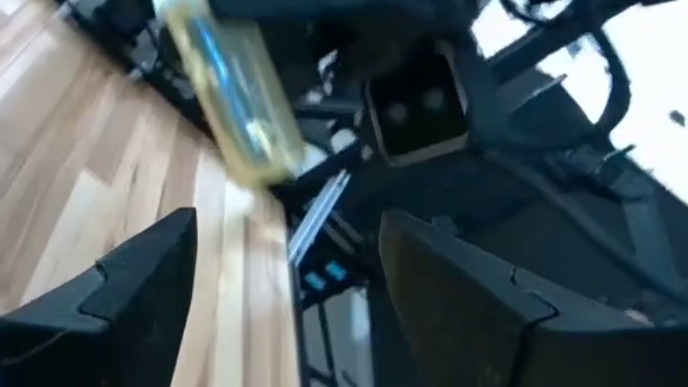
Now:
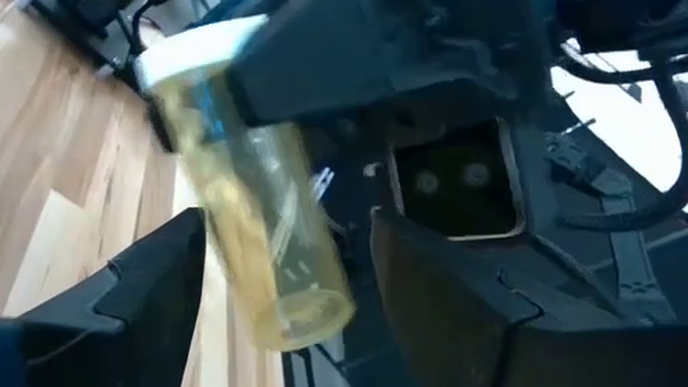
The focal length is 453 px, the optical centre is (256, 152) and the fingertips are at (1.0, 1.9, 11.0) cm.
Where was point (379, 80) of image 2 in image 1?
out of view
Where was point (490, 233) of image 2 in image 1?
[447, 138]
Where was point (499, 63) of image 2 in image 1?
out of view
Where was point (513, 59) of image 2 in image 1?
out of view
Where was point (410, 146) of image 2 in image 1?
[378, 78]
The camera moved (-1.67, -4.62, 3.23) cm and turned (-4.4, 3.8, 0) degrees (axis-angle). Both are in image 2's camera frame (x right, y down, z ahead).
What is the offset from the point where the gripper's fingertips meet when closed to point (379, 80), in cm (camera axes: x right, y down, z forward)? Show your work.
Same point in image 1: out of view, so can't triangulate
Estimated depth ≈ 11.2 cm
Right of the camera = (x − centre x) × depth / focal length = (379 − 256) × 11.2 / 453 = 3.0 cm
Down from the camera = (y − centre y) × depth / focal length = (80 − 152) × 11.2 / 453 = -1.8 cm
Offset = (right, down, depth) − fingertips = (3.0, -1.8, 11.2) − (1.0, 1.9, 11.0) = (2.0, -3.7, 0.2) cm
Would closing now pinch that exact spot? no
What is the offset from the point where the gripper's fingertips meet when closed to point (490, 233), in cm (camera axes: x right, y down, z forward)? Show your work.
Same point in image 1: (447, 138)
Lens distortion: small
Without the rotation = (447, 138) rotated by (4.4, -3.8, 0) degrees = (413, 104)
Parallax in y = 104 − 233 = -129 px
Pixels from centre = 104 − 152 = -48 px
Depth = (focal length × move down − pixels from centre × move ahead) / parallax = (453 × (-4.62) − (-48) × 3.23) / (-129) = (-2092.86 − (-155.04)) / (-129) = -1937.82 / (-129) = 15.0 cm
Right of the camera = (x − centre x) × depth / focal length = (490 − 256) × 15.0 / 453 = 7.7 cm
Down from the camera = (y − centre y) × depth / focal length = (233 − 152) × 15.0 / 453 = 2.7 cm
Offset = (right, down, depth) − fingertips = (7.7, 2.7, 15.0) − (1.0, 1.9, 11.0) = (6.7, 0.8, 4.0) cm
Would closing now pinch that exact spot? no
